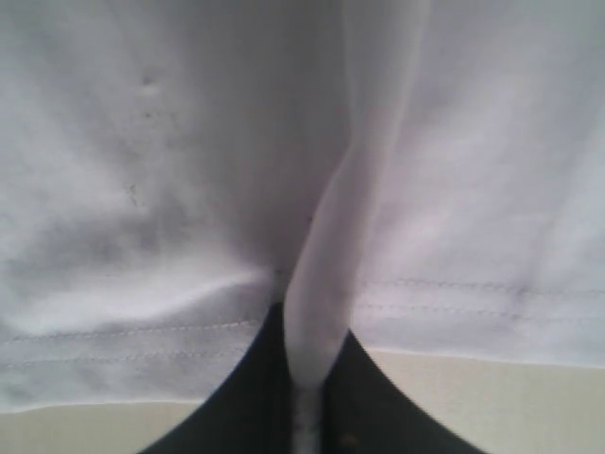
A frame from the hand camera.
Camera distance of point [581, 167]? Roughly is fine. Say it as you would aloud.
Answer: one hundred nine millimetres
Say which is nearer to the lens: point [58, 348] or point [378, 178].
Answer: point [378, 178]
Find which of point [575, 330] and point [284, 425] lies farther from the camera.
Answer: point [575, 330]
